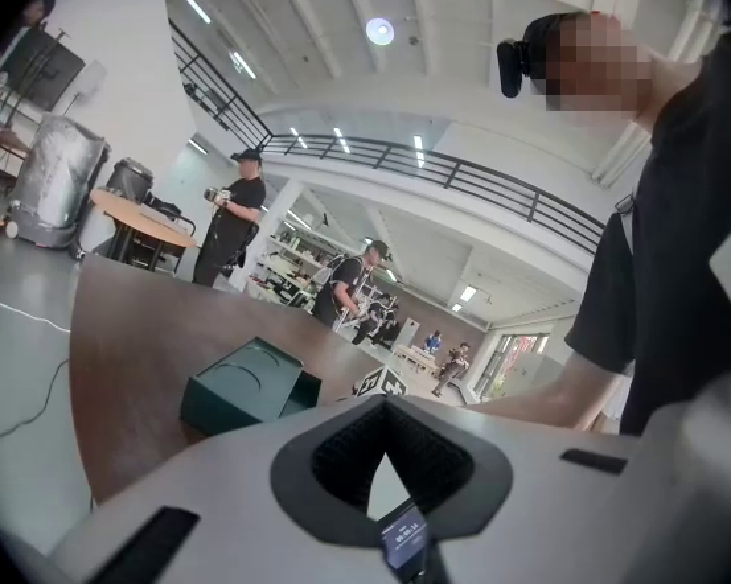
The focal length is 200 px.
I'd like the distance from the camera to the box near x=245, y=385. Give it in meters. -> 0.297 meters, roughly.
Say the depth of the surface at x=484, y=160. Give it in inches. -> Roughly 100.4 inches from the viewpoint.
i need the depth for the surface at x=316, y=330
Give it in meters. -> Somewhere near 1.093 meters.
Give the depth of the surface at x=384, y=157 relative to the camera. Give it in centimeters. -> The depth is 301.9 centimeters.
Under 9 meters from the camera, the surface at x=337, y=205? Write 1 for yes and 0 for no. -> 1
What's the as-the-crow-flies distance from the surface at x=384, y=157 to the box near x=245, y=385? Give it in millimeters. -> 3694 millimeters
